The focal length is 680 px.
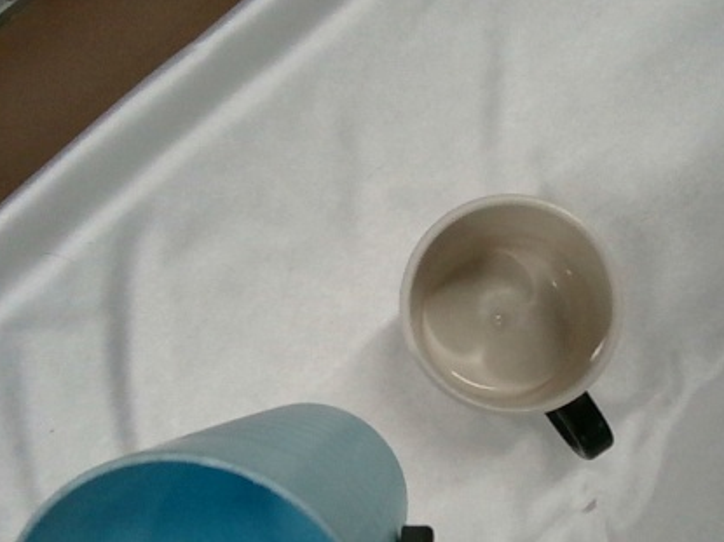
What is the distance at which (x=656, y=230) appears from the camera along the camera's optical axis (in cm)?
36.0

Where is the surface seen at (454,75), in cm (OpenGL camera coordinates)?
(5.3, 11.1, -39.1)

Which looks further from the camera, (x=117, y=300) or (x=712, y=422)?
(x=117, y=300)

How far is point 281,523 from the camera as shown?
0.203 meters

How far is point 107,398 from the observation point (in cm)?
38.9

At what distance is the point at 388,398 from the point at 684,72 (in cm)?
24.8

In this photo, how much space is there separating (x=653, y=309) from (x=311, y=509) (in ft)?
0.950

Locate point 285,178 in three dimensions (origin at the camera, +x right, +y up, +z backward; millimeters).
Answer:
(-42, 51, -395)

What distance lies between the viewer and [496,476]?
1.150 feet

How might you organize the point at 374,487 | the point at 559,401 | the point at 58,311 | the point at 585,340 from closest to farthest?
the point at 374,487
the point at 559,401
the point at 585,340
the point at 58,311

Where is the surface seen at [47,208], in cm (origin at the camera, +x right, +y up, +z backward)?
(-17.5, 3.4, -40.4)

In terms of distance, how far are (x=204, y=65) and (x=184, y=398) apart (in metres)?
0.187

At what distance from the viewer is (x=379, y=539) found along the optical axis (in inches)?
5.49

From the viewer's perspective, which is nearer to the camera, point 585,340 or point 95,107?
point 585,340

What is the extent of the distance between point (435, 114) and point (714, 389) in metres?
0.217

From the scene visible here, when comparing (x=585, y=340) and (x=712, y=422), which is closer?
(x=585, y=340)

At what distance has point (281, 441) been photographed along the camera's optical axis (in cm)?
15.9

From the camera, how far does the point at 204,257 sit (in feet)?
1.295

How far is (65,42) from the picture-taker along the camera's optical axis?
0.429m

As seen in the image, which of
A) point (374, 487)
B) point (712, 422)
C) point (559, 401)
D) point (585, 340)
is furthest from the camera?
point (712, 422)

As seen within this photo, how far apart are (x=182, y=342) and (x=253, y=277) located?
5.4cm

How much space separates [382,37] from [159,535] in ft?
1.015

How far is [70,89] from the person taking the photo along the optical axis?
42.3 centimetres
